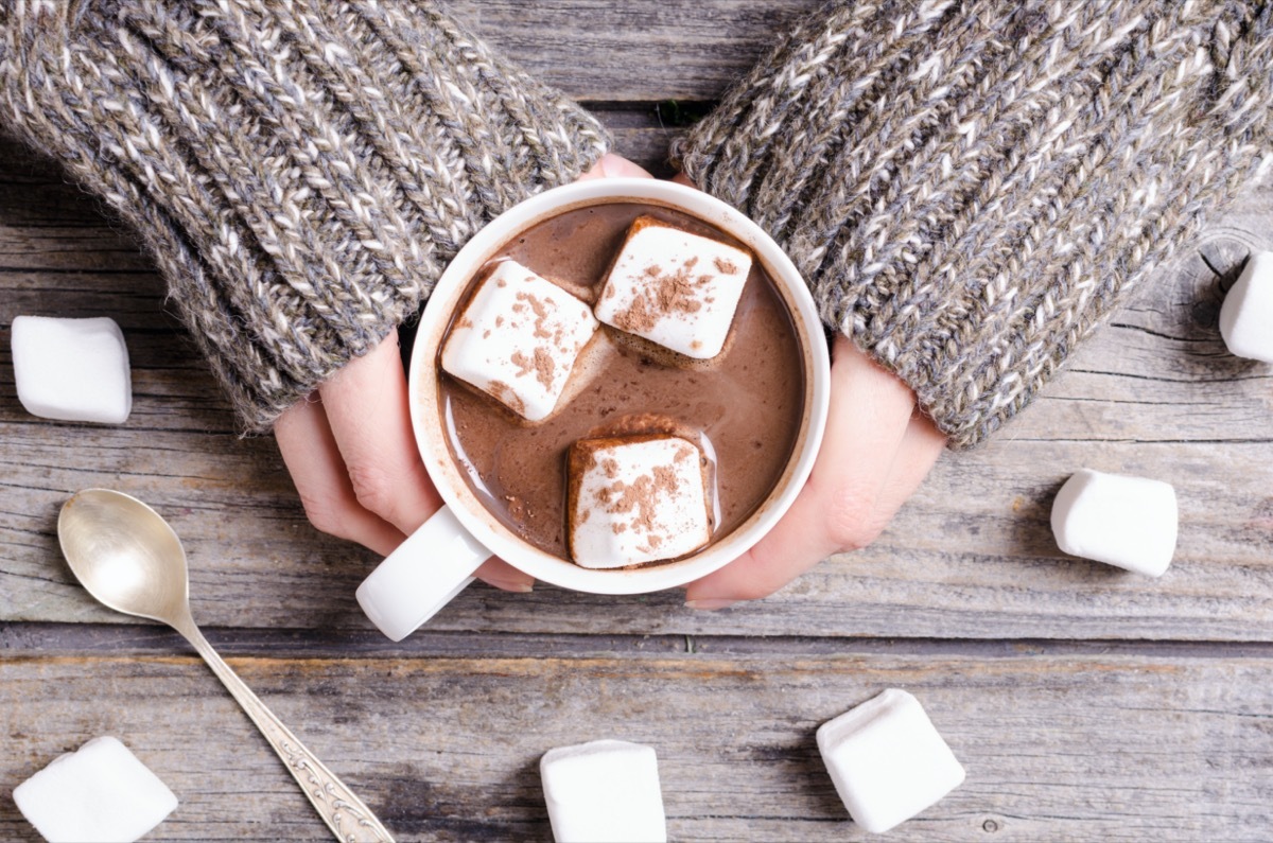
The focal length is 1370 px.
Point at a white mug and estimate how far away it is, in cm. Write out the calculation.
Location: (472, 522)
Endpoints: (369, 614), (770, 240)
Span in pixels = √((770 − 369)² + (614 − 240)²) = 548 px
Actual span ≈ 12.9 cm
Distance = focal length × actual span ÷ span in pixels = 1370 × 12.9 ÷ 548 = 32.2 cm
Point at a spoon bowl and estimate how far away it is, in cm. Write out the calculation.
Location: (125, 554)
Endpoints: (70, 499), (180, 612)
Span in pixels = √((180 − 70)² + (612 − 499)²) = 158 px
Actual span ≈ 4.4 cm
Distance = focal length × actual span ÷ span in pixels = 1370 × 4.4 ÷ 158 = 38.2 cm
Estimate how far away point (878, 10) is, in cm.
34.5
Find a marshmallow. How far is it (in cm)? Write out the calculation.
Location: (518, 340)
Endpoints: (499, 401), (539, 277)
Span in pixels = √((539 − 499)² + (401 − 277)²) = 130 px
Actual span ≈ 3.1 cm
Distance = focal length × actual span ÷ span in pixels = 1370 × 3.1 ÷ 130 = 32.7 cm
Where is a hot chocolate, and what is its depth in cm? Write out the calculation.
Location: (634, 388)
Endpoints: (446, 422), (802, 358)
Span in pixels = √((802 − 446)² + (422 − 358)²) = 362 px
Actual span ≈ 8.7 cm
Distance = focal length × actual span ÷ span in pixels = 1370 × 8.7 ÷ 362 = 32.9 cm
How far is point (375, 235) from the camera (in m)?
0.325
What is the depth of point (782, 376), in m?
0.327
